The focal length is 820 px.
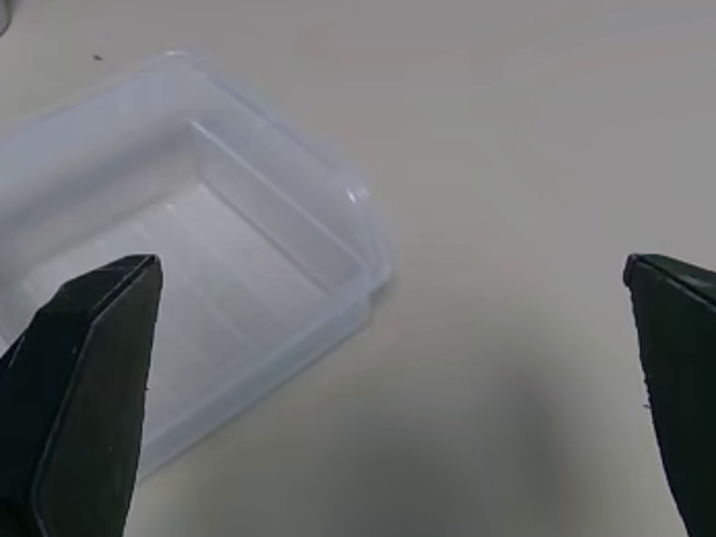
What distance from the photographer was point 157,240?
0.856ft

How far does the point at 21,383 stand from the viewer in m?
0.09

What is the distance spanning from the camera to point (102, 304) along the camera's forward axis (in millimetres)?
102

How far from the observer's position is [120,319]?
0.11 metres

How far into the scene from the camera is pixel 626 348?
22.9 cm

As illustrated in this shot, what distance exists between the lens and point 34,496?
7.6cm

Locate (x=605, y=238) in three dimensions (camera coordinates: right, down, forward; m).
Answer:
(0.077, -0.010, 0.255)

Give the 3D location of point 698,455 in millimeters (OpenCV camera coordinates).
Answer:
(42, 23, 102)

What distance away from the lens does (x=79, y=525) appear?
8.6 cm

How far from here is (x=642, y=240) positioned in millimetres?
253

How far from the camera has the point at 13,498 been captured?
0.07 metres
